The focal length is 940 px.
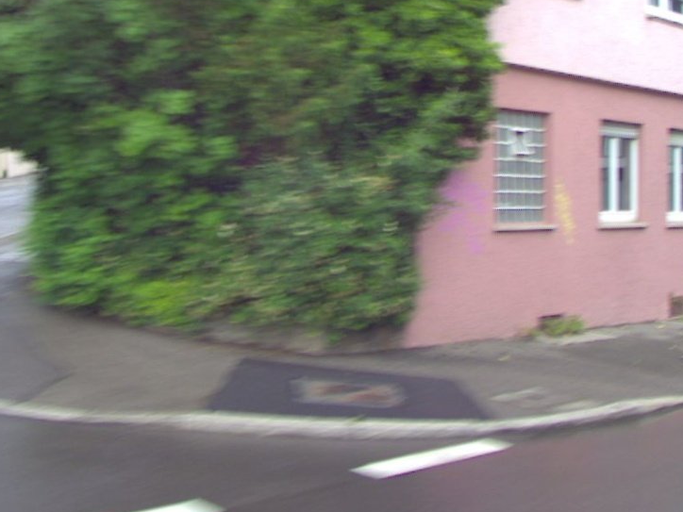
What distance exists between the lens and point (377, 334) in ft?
34.5

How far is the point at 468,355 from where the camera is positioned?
10.3 meters

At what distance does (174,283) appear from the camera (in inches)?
395

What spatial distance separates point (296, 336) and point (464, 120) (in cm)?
327

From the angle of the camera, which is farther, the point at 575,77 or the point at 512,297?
the point at 575,77

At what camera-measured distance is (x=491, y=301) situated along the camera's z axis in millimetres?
12089

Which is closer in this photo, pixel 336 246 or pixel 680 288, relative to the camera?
pixel 336 246

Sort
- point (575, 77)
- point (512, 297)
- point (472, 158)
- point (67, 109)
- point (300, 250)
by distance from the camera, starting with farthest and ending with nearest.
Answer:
point (575, 77) → point (512, 297) → point (472, 158) → point (67, 109) → point (300, 250)

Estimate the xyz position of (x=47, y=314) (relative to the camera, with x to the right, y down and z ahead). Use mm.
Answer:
(-3222, 620, 10019)

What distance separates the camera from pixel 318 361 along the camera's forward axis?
9165 millimetres

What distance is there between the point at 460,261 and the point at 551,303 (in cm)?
212

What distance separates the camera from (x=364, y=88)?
10.3 metres

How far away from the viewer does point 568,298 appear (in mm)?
13412

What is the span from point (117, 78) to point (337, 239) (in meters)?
3.52

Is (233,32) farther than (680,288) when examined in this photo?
No

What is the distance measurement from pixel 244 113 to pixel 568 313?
586 cm

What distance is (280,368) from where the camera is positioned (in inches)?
342

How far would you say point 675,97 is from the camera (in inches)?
616

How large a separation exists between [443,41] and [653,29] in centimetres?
607

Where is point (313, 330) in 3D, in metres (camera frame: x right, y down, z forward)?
(-0.30, 0.73, 9.66)

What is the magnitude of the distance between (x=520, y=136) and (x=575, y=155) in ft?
4.28

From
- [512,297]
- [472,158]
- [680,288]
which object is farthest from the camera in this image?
[680,288]

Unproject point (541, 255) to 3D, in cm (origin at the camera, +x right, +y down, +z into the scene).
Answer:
(263, -1, 1291)
